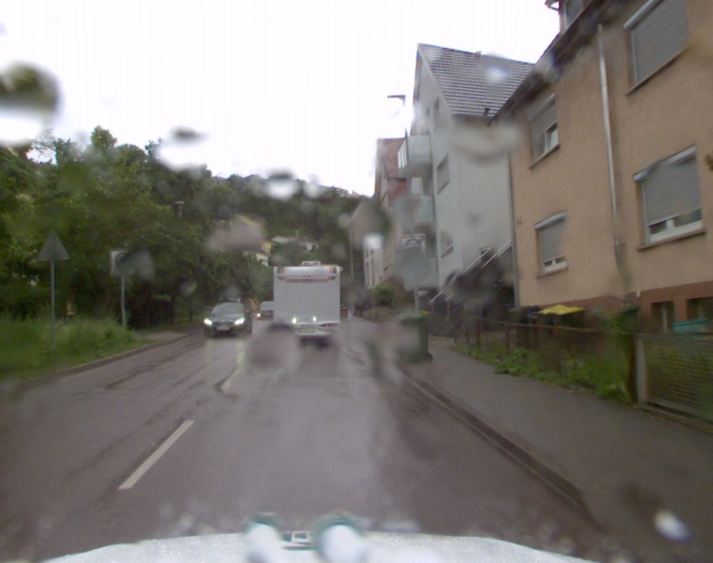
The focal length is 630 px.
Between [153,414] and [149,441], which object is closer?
[149,441]

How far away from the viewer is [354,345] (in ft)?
67.5

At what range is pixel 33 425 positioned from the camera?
24.6 ft

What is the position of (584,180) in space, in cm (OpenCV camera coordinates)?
(479, -212, 1413)

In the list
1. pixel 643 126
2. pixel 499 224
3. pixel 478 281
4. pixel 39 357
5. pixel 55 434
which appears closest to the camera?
pixel 55 434

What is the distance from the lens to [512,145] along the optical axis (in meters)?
18.6

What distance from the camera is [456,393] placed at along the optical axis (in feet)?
31.0

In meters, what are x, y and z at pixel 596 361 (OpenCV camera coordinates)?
(3.31, 1.10, 9.20)

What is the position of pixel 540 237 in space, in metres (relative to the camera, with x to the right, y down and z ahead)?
(4.66, -1.10, 16.90)

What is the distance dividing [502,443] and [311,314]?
14219mm

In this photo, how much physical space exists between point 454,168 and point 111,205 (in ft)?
47.5

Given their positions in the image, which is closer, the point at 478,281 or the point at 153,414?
the point at 153,414

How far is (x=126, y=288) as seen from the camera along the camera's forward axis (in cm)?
2660

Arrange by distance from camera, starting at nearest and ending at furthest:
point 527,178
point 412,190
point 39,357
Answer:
point 39,357
point 527,178
point 412,190

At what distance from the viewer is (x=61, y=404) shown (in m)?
9.17

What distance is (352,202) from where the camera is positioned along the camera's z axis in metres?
21.3

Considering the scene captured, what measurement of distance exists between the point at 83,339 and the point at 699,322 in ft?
44.5

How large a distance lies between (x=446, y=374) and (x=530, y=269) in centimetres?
682

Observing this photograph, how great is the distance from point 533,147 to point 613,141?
455 centimetres

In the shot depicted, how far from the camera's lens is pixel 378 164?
46.4 metres

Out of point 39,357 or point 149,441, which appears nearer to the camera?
point 149,441

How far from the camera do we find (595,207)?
537 inches

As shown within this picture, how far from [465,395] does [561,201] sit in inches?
304
